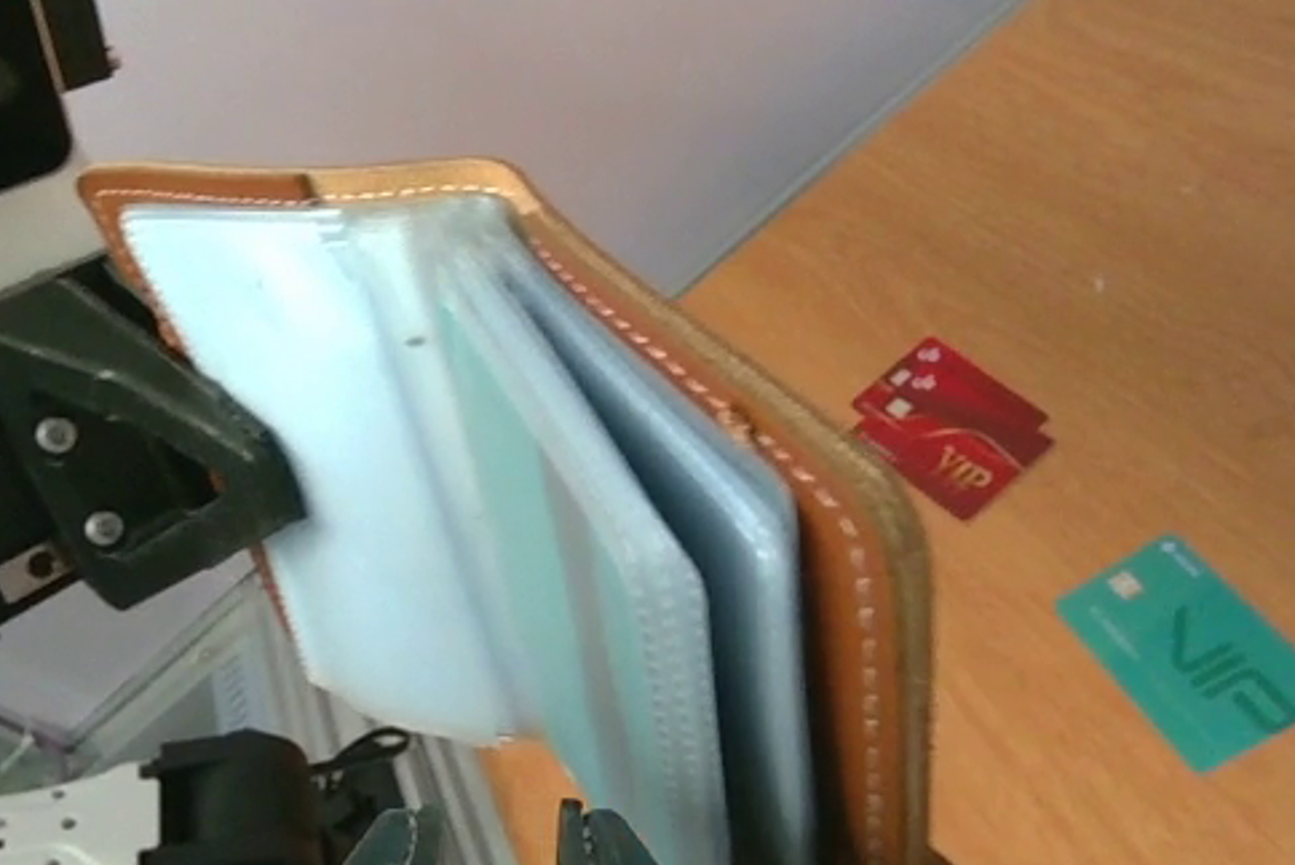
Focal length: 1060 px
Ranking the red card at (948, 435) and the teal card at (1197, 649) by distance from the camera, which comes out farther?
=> The red card
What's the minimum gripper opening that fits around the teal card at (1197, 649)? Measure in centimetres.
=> 5.5 centimetres
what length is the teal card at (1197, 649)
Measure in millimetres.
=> 81 millimetres
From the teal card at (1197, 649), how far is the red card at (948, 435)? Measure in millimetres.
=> 148 millimetres
